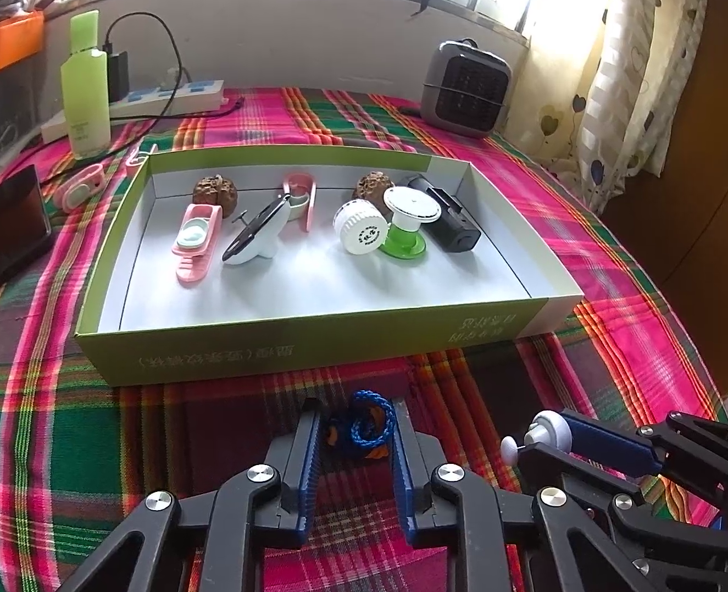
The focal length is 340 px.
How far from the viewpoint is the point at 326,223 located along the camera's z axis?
207 millimetres

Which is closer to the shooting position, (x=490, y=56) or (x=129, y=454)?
(x=129, y=454)

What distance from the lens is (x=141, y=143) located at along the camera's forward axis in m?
0.254

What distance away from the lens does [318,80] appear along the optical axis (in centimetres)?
51.8

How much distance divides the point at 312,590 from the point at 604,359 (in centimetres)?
21.7

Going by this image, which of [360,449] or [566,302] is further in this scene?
[566,302]

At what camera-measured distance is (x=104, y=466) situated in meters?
0.088

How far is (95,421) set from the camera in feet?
0.323

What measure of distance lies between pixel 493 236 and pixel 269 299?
16.8cm

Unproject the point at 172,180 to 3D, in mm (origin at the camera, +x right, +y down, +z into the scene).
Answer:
(-126, -79, 189)

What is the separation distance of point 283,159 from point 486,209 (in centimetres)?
15.1

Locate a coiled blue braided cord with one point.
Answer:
(369, 424)

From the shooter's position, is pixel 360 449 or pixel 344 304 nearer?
pixel 360 449

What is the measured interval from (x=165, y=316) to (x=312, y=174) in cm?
13.8

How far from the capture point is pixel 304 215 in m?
0.205

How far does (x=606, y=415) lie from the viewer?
0.509ft

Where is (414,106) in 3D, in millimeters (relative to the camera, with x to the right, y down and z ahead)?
(83, -307, 484)

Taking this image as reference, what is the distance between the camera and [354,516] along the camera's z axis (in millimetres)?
102
